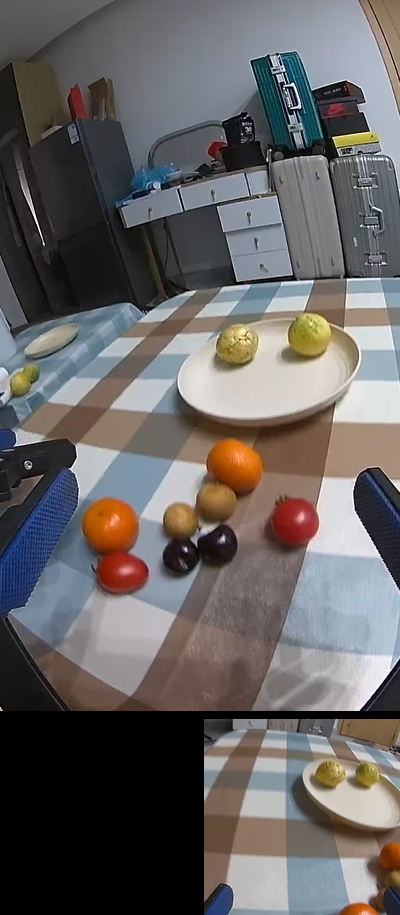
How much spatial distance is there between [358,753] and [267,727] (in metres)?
1.413

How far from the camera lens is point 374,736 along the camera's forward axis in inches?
90.29

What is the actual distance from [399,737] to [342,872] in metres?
2.838

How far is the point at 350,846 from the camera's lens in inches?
9.25

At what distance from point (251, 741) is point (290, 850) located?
0.370m

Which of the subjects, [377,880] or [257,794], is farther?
[257,794]

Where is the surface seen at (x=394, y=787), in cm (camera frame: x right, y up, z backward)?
(18.9, 6.3, -33.4)

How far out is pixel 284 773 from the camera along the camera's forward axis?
0.348 meters

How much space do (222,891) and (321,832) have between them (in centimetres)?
17.1

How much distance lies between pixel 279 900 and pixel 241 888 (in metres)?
0.042

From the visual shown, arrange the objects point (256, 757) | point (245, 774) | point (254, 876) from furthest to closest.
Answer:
point (256, 757)
point (245, 774)
point (254, 876)

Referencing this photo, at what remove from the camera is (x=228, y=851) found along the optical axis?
20.0 cm

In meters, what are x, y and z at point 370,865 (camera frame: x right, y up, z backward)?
(0.089, -0.061, -0.217)

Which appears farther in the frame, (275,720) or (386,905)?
(275,720)

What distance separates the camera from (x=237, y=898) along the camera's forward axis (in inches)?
6.30

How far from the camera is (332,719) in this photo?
1622mm

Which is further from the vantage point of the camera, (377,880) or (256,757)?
(256,757)

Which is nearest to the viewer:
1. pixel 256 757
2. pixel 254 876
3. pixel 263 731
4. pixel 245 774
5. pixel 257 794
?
pixel 254 876

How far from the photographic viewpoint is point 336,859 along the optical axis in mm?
215

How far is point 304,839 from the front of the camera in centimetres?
23.2

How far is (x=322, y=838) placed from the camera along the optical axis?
9.38 inches

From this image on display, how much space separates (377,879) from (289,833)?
0.129 m

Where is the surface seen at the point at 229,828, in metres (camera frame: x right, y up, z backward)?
(-0.096, -0.013, -0.226)
